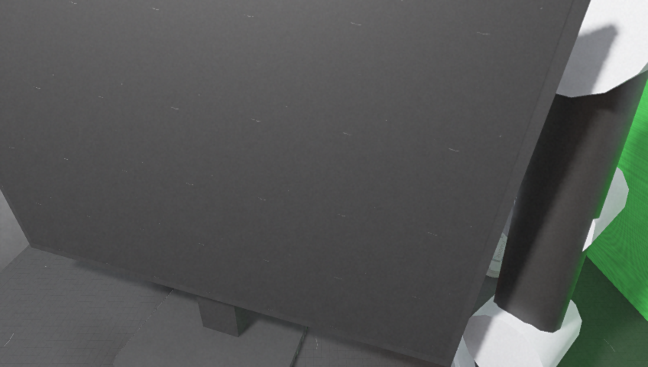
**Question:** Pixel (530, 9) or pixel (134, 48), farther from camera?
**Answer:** Pixel (134, 48)

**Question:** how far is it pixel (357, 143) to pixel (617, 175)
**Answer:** 10.4 inches

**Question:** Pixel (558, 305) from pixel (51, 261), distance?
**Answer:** 29.1 inches

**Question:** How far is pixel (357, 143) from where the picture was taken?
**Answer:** 10.6 inches

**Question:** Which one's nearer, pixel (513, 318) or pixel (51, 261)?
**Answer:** Pixel (513, 318)

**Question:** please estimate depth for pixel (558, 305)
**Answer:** 13.1 inches

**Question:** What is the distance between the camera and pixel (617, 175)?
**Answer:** 13.2 inches

